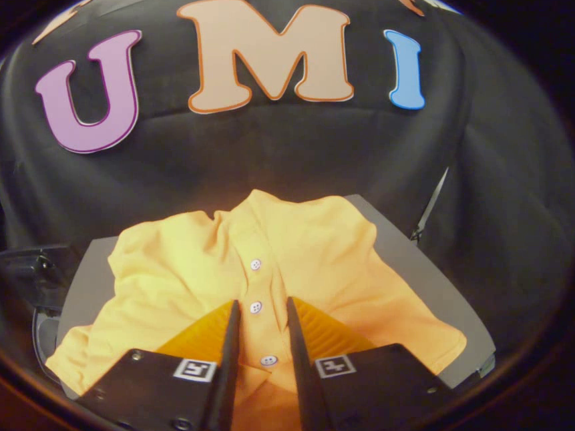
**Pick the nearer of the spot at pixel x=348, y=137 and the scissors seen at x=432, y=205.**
The spot at pixel x=348, y=137 is nearer.

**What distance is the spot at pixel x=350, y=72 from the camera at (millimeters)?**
Around 358 mm.

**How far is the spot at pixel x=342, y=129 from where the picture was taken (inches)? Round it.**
It's roughly 18 in from the lens.

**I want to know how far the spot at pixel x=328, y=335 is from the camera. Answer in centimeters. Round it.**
Approximately 9 cm.

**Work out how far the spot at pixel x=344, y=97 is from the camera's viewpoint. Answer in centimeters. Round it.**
It's about 40 cm away.

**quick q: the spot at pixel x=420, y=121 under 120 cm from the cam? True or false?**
True.

